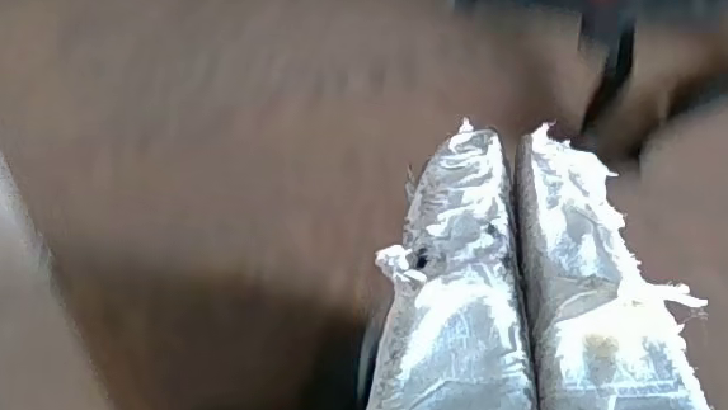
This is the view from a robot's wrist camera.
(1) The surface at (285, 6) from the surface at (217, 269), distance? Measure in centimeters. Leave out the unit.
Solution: 28.9
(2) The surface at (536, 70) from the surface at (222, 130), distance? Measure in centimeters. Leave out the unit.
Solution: 31.0
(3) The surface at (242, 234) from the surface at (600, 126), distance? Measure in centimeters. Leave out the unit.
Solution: 37.5
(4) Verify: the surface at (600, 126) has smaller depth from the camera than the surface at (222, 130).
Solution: Yep.
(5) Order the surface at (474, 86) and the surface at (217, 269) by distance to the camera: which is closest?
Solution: surface at (474, 86)
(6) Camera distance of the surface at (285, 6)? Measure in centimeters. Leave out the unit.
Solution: 73.2
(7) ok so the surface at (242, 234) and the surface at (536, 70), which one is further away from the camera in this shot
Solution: surface at (242, 234)
